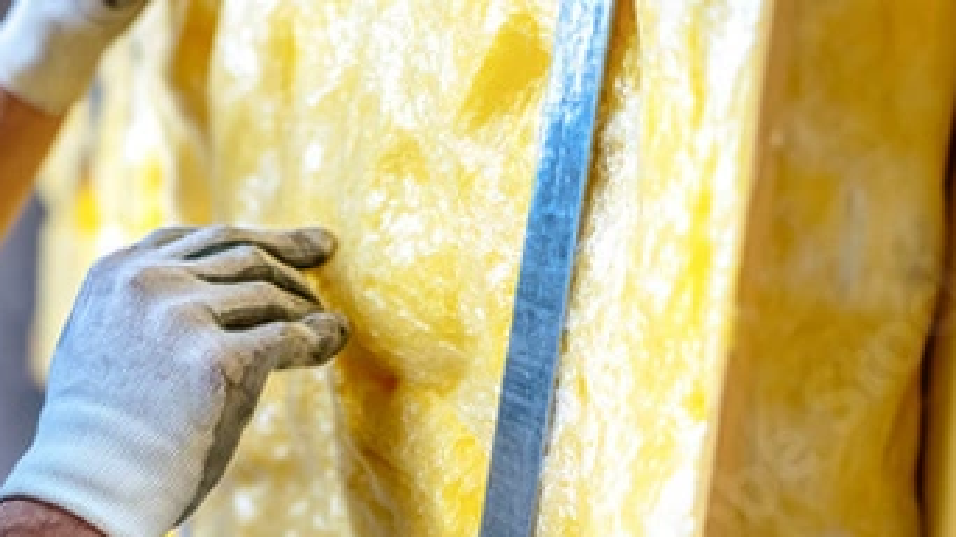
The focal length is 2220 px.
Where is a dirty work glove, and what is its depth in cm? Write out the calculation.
Pixel: (169, 376)
Opposite edges: (62, 507), (294, 230)
Size in the image = √((294 − 62)² + (507 − 230)²) = 361 px
True size ≈ 18.0 cm
Depth = focal length × true size / size in the image = 2220 × 18.0 / 361 = 110.7 cm
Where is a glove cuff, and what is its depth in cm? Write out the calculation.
Pixel: (102, 476)
Opposite edges: (34, 440), (177, 521)
Size in the image = √((177 − 34)² + (521 − 440)²) = 164 px
True size ≈ 8.0 cm
Depth = focal length × true size / size in the image = 2220 × 8.0 / 164 = 108.3 cm
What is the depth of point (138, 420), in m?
1.090
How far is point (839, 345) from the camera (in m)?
0.869
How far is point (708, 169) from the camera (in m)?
0.867
